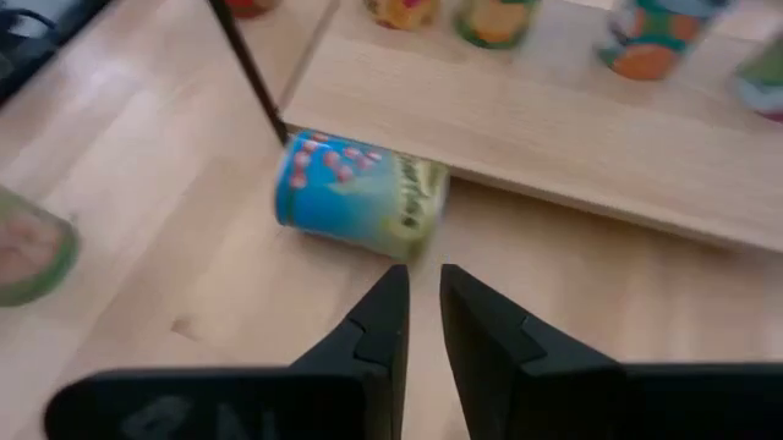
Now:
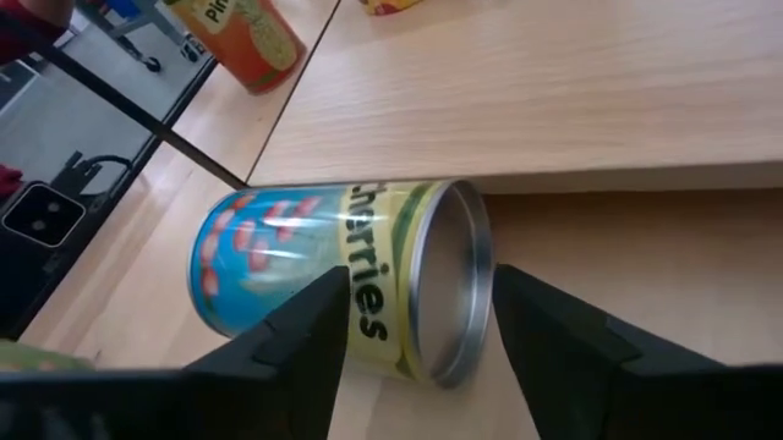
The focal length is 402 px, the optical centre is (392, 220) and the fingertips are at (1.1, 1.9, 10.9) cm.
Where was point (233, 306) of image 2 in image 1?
[315, 199]
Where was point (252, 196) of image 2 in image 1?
[325, 137]
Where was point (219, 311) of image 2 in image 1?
[299, 200]
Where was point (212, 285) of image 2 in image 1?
[299, 182]
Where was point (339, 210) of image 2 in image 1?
[395, 167]
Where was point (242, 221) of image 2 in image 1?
[328, 150]
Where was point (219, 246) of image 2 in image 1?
[311, 160]
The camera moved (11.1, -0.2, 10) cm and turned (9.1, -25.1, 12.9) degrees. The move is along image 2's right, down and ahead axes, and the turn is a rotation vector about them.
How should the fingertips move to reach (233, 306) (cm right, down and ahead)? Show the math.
Match in image 1: (315, 199)
Lens distortion: small
Without the rotation = (315, 199) rotated by (-9.1, 25.1, -12.9) degrees = (498, 261)
Parallax in x = 498 - 233 = 265 px
Pixels from centre = 498 - 392 = 106 px
Depth = (focal length · move right - pixels from centre · move ahead) / parallax = (402 · 11.1 - 106 · 10) / 265 = (4462.2 - 1060) / 265 = 3402.2 / 265 = 12.8 cm
Right of the camera = (x - centre x) · depth / focal length = (233 - 392) · 12.8 / 402 = -5.1 cm
Down from the camera = (y - centre y) · depth / focal length = (306 - 220) · 12.8 / 402 = 2.7 cm
From the fingertips = (right, down, depth) - fingertips = (-5.1, 2.7, 12.8) - (1.1, 1.9, 10.9) = (-6.2, 0.8, 1.9) cm
Would closing now pinch that exact spot? no
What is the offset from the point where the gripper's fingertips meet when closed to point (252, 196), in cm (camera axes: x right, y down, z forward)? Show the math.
Match in image 1: (325, 137)
Lens distortion: small
Without the rotation = (325, 137) rotated by (-9.1, 25.1, -12.9) degrees = (493, 198)
Parallax in x = 493 - 252 = 241 px
Pixels from centre = 493 - 392 = 101 px
Depth = (focal length · move right - pixels from centre · move ahead) / parallax = (402 · 11.1 - 101 · 10) / 241 = (4462.2 - 1010) / 241 = 3452.2 / 241 = 14.3 cm
Right of the camera = (x - centre x) · depth / focal length = (252 - 392) · 14.3 / 402 = -5.0 cm
Down from the camera = (y - centre y) · depth / focal length = (196 - 220) · 14.3 / 402 = -0.9 cm
From the fingertips = (right, down, depth) - fingertips = (-5.0, -0.9, 14.3) - (1.1, 1.9, 10.9) = (-6.1, -2.8, 3.4) cm
Would closing now pinch that exact spot? no
